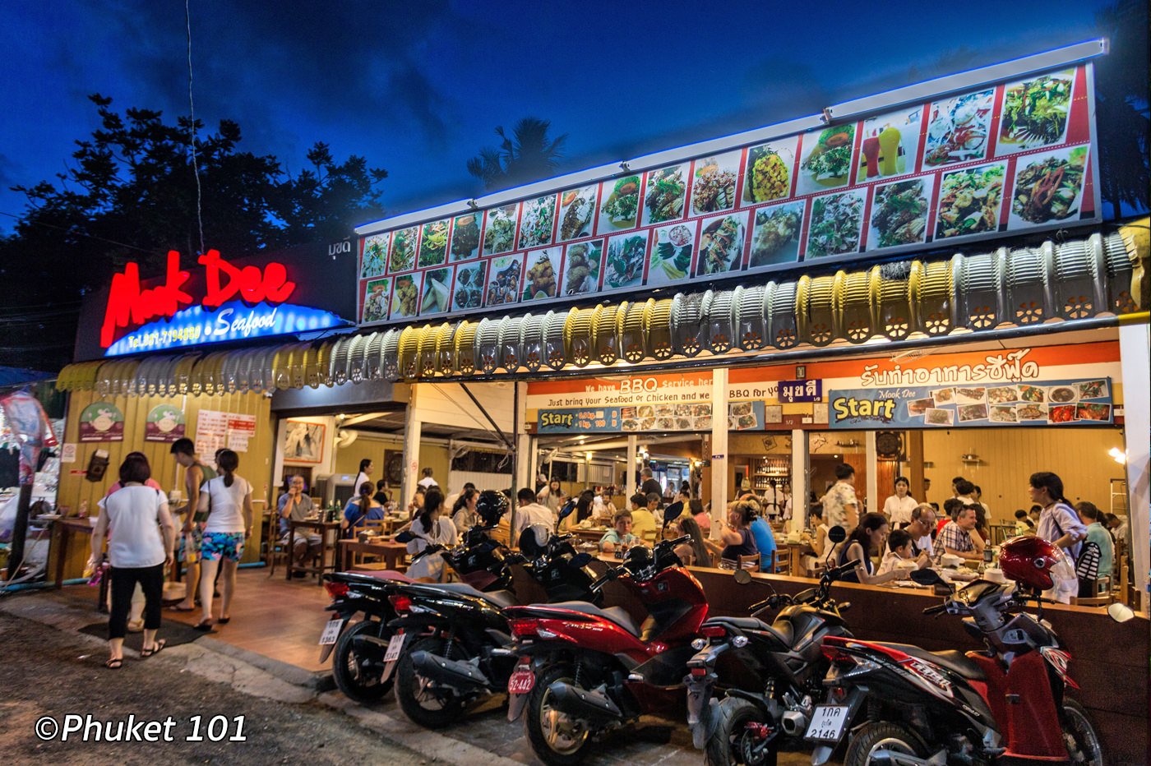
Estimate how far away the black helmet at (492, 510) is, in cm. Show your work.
Opposite edges: (492, 490), (492, 526)
Actual span ~ 29.9 cm
Span in the image = 526 - 490 = 36 px
Focal length ~ 700 px
Distance = focal length * actual span / span in the image = 700 * 29.9 / 36 = 581.4 cm
